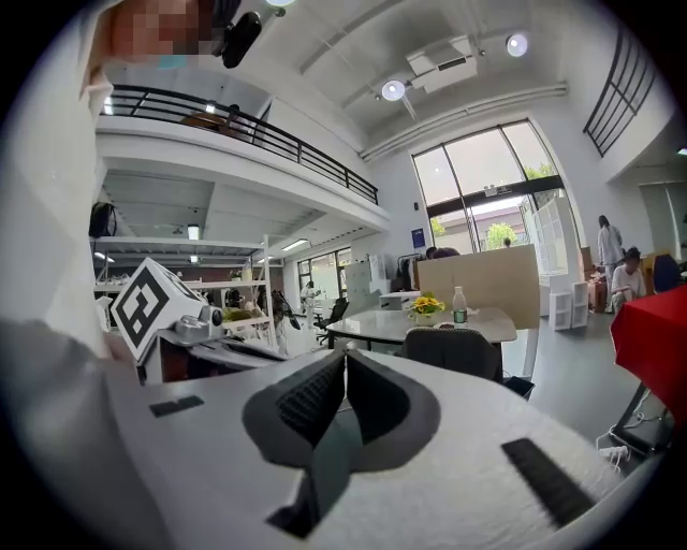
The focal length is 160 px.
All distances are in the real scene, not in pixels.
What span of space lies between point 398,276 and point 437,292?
2555mm

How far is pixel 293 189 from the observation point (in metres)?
2.109

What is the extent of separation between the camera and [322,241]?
567.1cm

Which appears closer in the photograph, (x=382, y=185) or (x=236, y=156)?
(x=236, y=156)

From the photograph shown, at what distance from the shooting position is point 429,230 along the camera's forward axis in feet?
12.010

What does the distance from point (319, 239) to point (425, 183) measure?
3.695 meters

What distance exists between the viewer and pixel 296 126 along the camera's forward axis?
107.93 inches

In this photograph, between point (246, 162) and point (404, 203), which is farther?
point (404, 203)

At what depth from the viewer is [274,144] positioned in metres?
2.287

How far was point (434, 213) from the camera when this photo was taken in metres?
3.777

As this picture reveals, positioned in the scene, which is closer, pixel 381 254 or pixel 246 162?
pixel 246 162

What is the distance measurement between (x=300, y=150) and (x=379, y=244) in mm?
3047

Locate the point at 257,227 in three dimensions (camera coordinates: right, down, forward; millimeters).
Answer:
(-2105, -995, 3485)

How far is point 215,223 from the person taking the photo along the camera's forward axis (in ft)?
9.127

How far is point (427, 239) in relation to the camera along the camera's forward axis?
3.658 metres

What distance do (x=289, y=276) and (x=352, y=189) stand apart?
4.126m

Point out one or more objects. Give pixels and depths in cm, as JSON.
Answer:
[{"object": "chair", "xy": [458, 351], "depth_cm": 52.2}]

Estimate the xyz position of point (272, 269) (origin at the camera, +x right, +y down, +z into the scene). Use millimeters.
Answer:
(-2869, -5, 5952)
